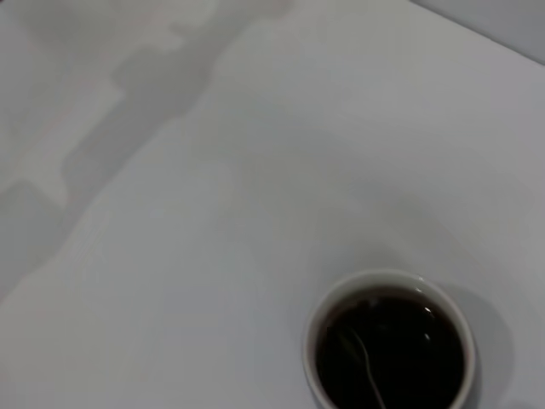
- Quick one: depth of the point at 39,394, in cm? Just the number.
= 36.2
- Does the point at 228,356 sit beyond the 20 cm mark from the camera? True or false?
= True
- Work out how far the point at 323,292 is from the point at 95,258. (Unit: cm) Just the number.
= 18.3
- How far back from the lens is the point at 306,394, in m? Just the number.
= 0.321
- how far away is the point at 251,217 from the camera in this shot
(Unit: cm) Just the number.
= 39.0
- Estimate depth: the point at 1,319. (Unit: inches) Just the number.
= 15.7
